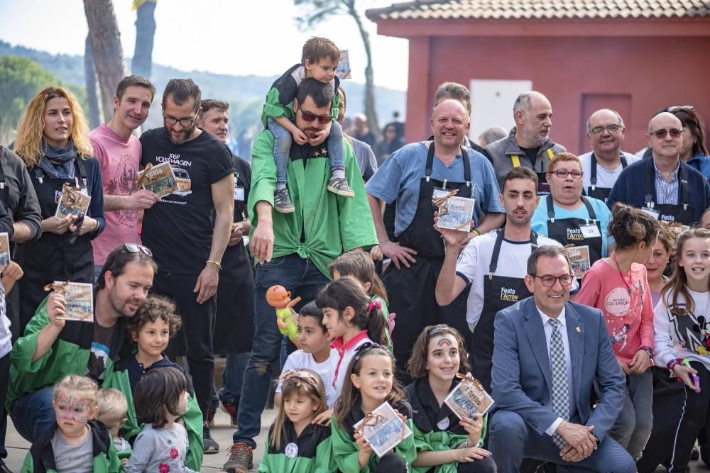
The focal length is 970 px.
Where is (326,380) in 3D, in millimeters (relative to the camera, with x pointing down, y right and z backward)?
(741, -148, -4996)

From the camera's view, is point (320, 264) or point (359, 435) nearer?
point (359, 435)

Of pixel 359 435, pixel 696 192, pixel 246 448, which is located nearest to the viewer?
pixel 359 435

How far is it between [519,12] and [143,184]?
52.1 ft

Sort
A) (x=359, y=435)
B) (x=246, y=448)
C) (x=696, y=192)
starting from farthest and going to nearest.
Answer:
(x=696, y=192) > (x=246, y=448) > (x=359, y=435)

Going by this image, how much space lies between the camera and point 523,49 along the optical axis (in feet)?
68.4

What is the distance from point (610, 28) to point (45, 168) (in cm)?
1630

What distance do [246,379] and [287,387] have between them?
834 millimetres

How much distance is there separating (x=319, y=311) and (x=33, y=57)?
26040 millimetres

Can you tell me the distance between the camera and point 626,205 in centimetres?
622

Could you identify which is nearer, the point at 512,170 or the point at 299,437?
the point at 299,437

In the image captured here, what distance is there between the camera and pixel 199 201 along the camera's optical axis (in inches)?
236

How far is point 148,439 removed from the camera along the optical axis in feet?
15.9

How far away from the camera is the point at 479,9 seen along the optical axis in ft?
68.7

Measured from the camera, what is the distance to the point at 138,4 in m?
17.1

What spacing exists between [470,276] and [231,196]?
1.55 m

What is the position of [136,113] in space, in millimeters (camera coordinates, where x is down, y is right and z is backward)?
(-772, -1364, -6070)

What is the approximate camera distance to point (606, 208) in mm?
6262

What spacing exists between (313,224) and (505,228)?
45.7 inches

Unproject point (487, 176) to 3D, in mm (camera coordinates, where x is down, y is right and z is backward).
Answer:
(-386, 856, -6285)

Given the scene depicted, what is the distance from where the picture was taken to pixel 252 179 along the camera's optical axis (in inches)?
217

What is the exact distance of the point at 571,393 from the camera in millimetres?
5172
